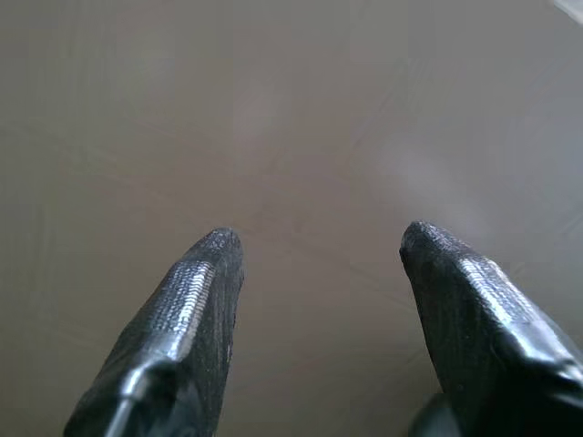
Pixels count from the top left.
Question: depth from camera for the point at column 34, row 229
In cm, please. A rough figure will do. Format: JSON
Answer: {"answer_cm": 34}

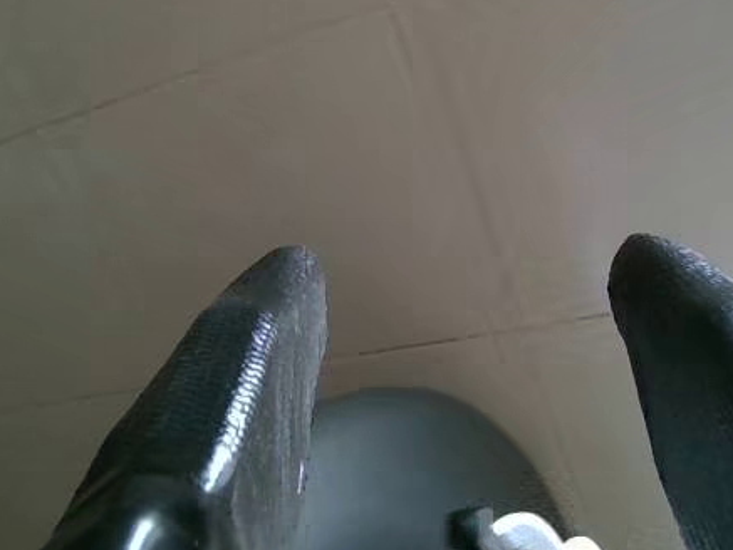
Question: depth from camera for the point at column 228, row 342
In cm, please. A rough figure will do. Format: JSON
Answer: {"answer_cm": 7}

